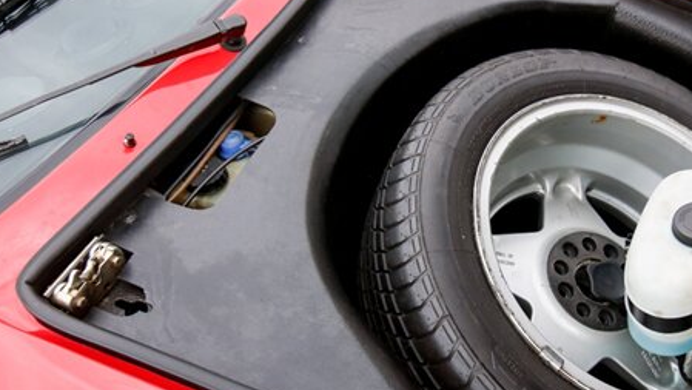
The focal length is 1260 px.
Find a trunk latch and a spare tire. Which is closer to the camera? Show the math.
Trunk latch: at (88, 276), depth ≈ 153.7 cm
Spare tire: at (534, 250), depth ≈ 193.2 cm
Depths: 153.7 < 193.2
Closer to the camera: trunk latch
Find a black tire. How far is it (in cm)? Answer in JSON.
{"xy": [460, 293], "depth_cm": 165.6}
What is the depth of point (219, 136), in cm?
174.7
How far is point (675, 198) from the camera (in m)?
1.701
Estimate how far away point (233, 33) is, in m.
1.802
